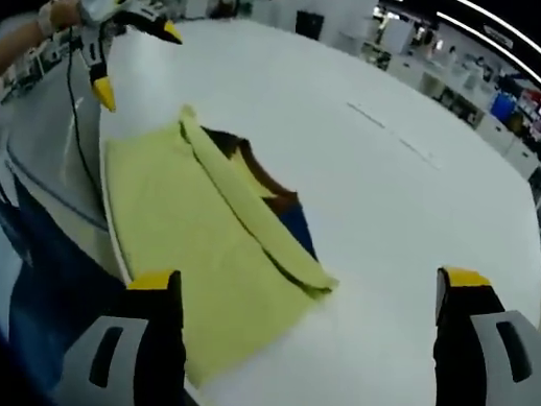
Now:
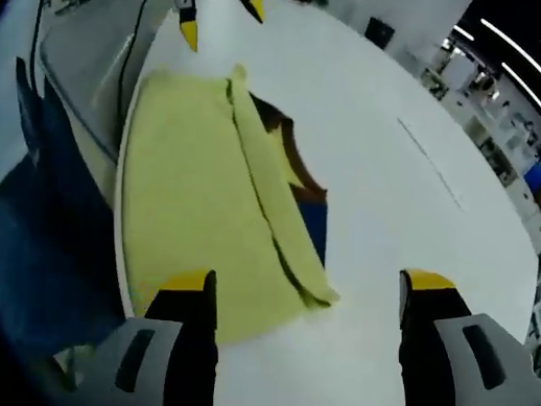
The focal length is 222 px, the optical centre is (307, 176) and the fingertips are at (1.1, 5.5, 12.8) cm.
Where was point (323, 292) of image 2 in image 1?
[323, 281]
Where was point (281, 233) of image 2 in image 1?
[268, 242]
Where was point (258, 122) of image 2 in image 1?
[217, 152]
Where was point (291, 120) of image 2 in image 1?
[246, 140]
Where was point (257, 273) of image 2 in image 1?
[260, 285]
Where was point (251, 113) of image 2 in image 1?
[208, 146]
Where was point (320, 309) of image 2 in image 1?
[324, 296]
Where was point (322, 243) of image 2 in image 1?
[307, 239]
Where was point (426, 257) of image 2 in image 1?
[416, 225]
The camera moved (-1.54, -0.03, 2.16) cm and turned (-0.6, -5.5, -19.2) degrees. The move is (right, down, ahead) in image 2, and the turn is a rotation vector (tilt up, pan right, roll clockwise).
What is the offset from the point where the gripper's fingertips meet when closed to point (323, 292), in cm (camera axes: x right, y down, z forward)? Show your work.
Same point in image 1: (323, 281)
Lens distortion: too large to triangulate
Estimated depth ~ 19.0 cm
Right of the camera ~ 1.5 cm
Down from the camera ~ 11.0 cm
From the fingertips = (right, down, depth) - fingertips = (1.5, 11.0, 19.0) - (1.1, 5.5, 12.8) = (0.4, 5.5, 6.2) cm
Between the fingers? no
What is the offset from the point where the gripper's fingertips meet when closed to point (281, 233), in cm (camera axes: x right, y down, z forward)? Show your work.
Same point in image 1: (268, 242)
Lens distortion: too large to triangulate
Estimated depth ~ 21.4 cm
Right of the camera = (x - centre x) * depth / focal length = (281 - 307) * 21.4 / 222 = -2.5 cm
Down from the camera = (y - centre y) * depth / focal length = (233 - 176) * 21.4 / 222 = 5.5 cm
From the fingertips = (right, down, depth) - fingertips = (-2.5, 5.5, 21.4) - (1.1, 5.5, 12.8) = (-3.6, 0.0, 8.6) cm
Between the fingers? no
